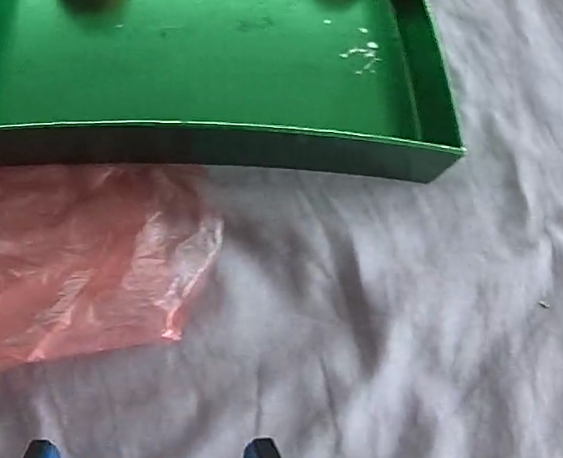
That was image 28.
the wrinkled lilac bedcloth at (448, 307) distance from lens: 195 mm.
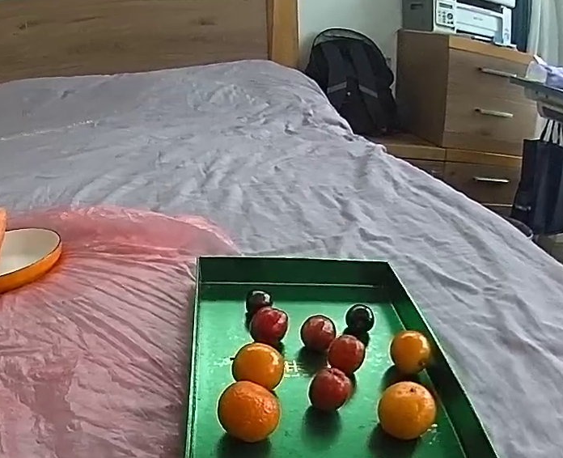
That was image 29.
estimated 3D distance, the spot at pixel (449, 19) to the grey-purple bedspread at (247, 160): 1239 mm.
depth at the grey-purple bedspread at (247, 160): 1031 mm.
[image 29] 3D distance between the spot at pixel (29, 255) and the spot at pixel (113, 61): 1330 mm.
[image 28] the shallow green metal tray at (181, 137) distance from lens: 181 mm.
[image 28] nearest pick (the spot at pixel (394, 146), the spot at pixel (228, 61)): The spot at pixel (394, 146).
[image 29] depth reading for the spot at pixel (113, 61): 1703 mm.
